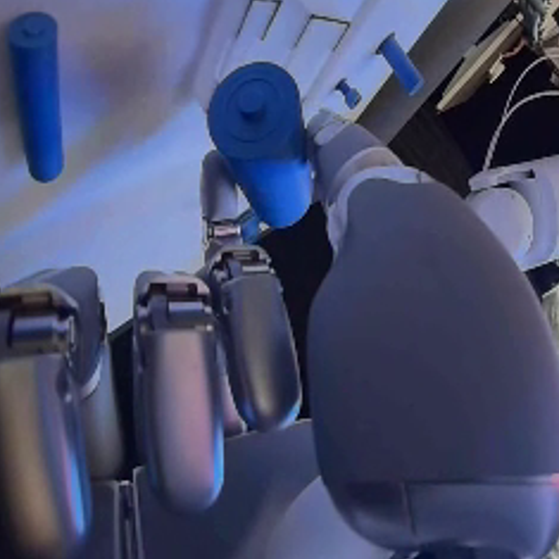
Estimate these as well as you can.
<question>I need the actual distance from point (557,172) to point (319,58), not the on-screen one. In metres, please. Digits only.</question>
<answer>0.336</answer>
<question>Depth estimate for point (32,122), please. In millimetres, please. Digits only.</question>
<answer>77</answer>
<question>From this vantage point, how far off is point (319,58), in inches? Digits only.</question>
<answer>6.3</answer>
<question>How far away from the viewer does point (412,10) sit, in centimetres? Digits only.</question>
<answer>21.9</answer>
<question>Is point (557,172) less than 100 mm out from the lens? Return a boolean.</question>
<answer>false</answer>
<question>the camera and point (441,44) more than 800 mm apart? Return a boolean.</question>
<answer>false</answer>
